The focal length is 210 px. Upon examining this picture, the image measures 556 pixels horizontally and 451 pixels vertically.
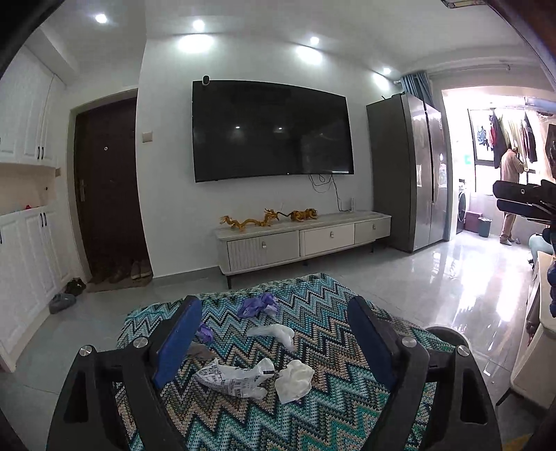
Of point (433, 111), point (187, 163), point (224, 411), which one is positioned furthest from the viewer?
point (433, 111)

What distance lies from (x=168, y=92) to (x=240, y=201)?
45.85 inches

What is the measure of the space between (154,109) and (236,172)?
909 mm

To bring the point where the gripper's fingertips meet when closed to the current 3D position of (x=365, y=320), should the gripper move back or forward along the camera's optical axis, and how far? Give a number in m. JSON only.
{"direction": "back", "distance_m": 0.044}

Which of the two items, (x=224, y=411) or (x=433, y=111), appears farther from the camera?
(x=433, y=111)

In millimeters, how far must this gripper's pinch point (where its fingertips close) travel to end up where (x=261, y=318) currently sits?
351

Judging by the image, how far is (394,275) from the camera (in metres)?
1.515

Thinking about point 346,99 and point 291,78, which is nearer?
point 291,78

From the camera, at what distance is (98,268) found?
1823mm

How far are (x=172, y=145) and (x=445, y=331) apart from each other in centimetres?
197.0

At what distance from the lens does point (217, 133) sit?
1.445m

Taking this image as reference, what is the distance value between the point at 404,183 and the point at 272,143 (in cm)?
137.0

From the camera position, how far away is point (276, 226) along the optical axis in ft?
5.462

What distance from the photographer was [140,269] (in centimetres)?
181.1

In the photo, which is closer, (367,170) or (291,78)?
(291,78)

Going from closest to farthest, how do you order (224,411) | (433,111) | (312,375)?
(224,411), (312,375), (433,111)

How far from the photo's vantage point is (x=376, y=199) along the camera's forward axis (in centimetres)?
224.7

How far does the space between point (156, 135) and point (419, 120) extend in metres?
2.471

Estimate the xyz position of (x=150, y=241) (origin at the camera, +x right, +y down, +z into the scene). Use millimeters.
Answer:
(-1001, 1, 1522)

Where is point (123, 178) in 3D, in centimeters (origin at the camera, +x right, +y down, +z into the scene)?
(-159.6, -67.1, 177.3)

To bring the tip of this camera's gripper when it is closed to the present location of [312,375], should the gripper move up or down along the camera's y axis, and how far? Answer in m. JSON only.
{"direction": "down", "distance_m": 0.165}

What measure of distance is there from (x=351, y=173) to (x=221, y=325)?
201.0 cm

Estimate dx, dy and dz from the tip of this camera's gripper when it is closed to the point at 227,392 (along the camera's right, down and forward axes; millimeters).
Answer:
(-67, 178, 110)

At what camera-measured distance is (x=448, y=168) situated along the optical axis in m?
1.931

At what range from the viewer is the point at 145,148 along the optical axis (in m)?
1.329

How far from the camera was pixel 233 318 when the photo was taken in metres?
0.457

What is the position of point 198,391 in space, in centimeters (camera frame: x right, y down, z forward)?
(-11.9, 23.4, 25.7)
